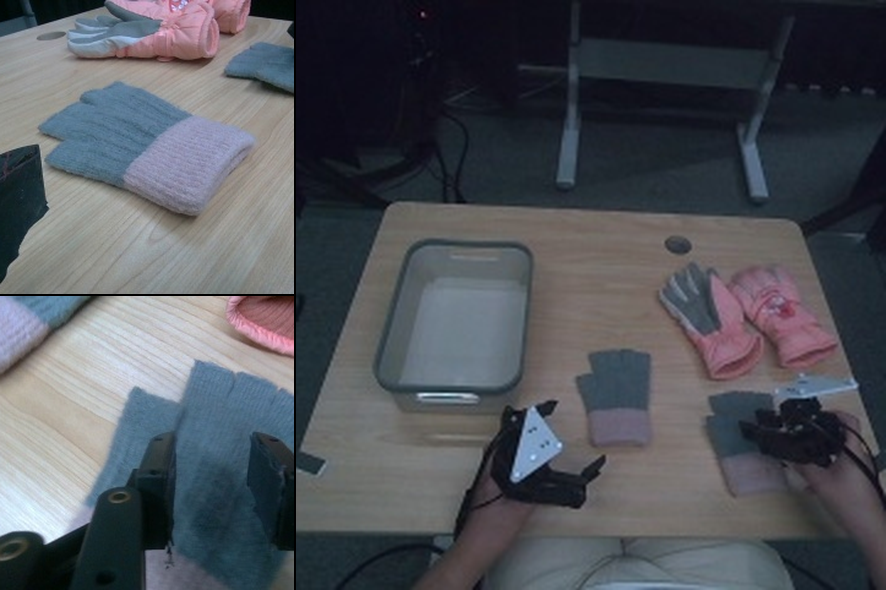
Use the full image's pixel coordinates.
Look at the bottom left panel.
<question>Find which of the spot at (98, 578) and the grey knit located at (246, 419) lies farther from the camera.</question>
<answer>grey knit located at (246, 419)</answer>
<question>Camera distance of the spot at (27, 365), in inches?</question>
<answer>7</answer>
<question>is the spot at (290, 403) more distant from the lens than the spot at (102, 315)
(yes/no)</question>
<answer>no</answer>
